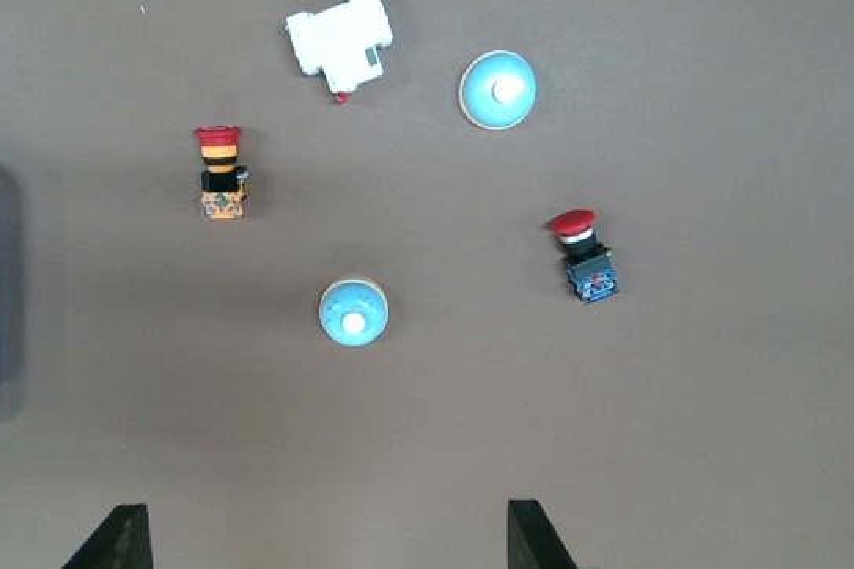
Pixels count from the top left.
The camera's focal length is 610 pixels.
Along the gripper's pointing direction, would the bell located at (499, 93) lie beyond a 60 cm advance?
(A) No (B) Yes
A
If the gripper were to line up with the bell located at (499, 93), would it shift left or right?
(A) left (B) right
B
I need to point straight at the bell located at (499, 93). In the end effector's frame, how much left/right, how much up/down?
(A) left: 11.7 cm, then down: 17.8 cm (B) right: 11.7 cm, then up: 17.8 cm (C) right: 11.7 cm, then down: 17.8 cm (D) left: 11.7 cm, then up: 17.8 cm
B
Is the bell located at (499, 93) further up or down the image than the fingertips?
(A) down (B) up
B
